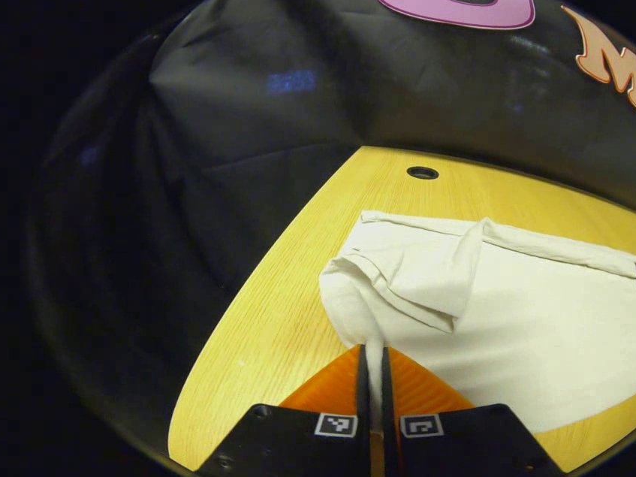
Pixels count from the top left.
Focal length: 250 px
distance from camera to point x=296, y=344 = 15.5 centimeters
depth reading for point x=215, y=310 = 65.6 centimeters
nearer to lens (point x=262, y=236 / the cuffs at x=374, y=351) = the cuffs at x=374, y=351
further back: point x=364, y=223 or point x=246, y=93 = point x=246, y=93
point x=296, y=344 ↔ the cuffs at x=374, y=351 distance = 5.8 centimeters
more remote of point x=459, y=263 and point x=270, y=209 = point x=270, y=209
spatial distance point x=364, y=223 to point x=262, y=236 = 42.7 centimeters
